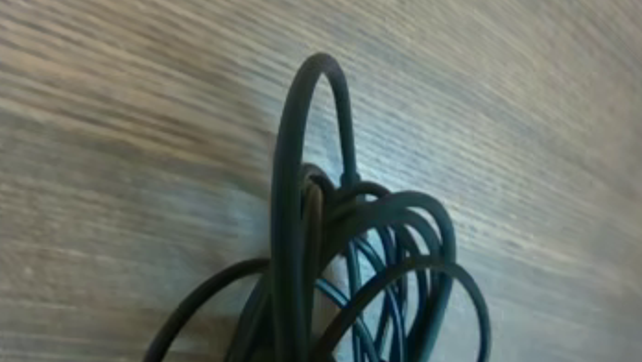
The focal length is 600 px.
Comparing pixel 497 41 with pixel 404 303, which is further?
pixel 497 41

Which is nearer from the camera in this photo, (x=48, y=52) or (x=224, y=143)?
(x=48, y=52)

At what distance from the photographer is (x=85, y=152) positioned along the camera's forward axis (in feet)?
0.501

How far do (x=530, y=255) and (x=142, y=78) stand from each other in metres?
0.199

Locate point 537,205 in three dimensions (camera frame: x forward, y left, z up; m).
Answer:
(0.275, -0.098, -0.011)

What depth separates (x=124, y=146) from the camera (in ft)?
0.520

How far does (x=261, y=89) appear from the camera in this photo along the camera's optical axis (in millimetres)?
180

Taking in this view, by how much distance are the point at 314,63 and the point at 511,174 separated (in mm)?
122

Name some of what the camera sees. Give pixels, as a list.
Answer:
- cables (380, 279)

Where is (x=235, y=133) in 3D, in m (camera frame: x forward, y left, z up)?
(0.177, 0.026, 0.014)

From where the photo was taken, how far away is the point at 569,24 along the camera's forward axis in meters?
0.263

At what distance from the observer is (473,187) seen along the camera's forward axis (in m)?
0.246

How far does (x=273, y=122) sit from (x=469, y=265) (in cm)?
11.7

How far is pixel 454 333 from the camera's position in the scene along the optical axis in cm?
25.8

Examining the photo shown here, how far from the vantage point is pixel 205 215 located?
0.580 ft

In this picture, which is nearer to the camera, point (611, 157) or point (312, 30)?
point (312, 30)

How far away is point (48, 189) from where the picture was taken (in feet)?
0.490

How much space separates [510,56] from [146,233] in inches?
6.34
